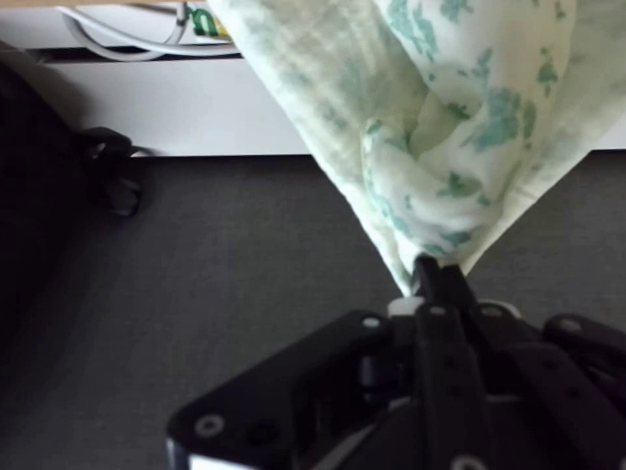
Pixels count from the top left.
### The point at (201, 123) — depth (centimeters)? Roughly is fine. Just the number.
59

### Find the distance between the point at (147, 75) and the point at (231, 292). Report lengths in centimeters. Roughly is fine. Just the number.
25

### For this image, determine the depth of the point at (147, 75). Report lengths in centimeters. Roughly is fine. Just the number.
53

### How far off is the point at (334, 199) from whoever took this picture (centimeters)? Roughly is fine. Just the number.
60

